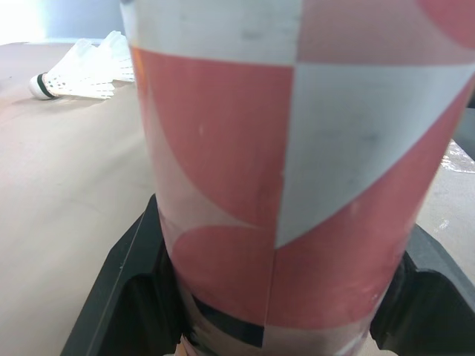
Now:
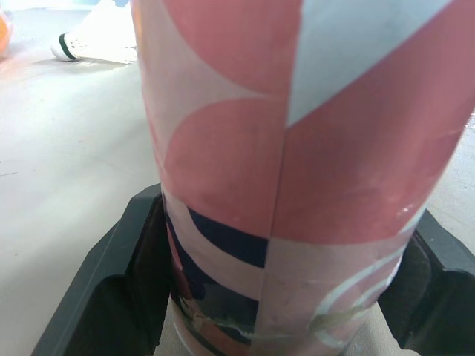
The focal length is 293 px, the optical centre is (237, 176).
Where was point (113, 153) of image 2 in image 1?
[91, 195]
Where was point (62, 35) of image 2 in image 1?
[40, 76]
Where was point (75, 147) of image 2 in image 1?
[53, 191]
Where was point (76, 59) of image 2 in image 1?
[55, 97]
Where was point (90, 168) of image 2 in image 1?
[68, 212]
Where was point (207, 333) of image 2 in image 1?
out of view
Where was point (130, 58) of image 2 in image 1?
[108, 94]
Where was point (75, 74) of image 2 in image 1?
[53, 113]
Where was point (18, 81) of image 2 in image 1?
out of view
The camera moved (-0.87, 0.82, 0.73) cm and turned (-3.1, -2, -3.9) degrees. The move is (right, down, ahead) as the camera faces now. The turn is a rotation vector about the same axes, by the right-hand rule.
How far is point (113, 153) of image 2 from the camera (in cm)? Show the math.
Match in image 1: (91, 195)
Lens distortion: small
With the camera's turn undone = (91, 195) rotated by (3.1, 2, 3.9) degrees = (103, 170)
Shift in y = 170 − 153 = 17 px
Pixels from centre = 170 − 176 = -6 px
Depth = (focal length × move down − pixels from centre × move ahead) ÷ shift = (293 × 0.82 − (-6) × 0.73) ÷ 17 = (240.26 − (-4.38)) ÷ 17 = 244.64 ÷ 17 = 14.4 cm
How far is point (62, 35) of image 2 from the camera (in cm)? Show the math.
Match in image 1: (40, 76)
Lens distortion: small
With the camera's turn undone = (40, 76) rotated by (3.1, 2, 3.9) degrees = (58, 47)
Shift in y = 47 − 35 = 12 px
Pixels from centre = 47 − 176 = -129 px
Depth = (focal length × move down − pixels from centre × move ahead) ÷ shift = (293 × 0.82 − (-129) × 0.73) ÷ 12 = (240.26 − (-94.17)) ÷ 12 = 334.43 ÷ 12 = 27.9 cm
